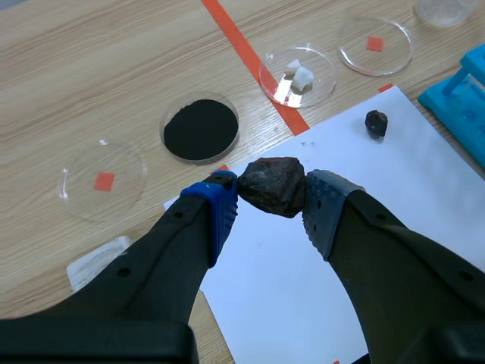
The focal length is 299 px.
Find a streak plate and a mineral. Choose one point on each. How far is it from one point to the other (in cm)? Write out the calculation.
Streak plate: at (95, 262), depth ~ 27.8 cm
Mineral: at (272, 184), depth ~ 13.5 cm
Gap across the image ~ 16.9 cm
Depth gap = 27.8 - 13.5 = 14.3 cm
Straight-line distance = sqrt(gap across the image**2 + depth gap**2) = sqrt(16.9**2 + 14.3**2) = 22.1 cm
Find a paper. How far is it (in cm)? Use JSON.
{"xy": [265, 284], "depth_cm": 27.3}
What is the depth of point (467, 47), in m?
0.36
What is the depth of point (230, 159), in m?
0.32
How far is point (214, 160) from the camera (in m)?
0.32
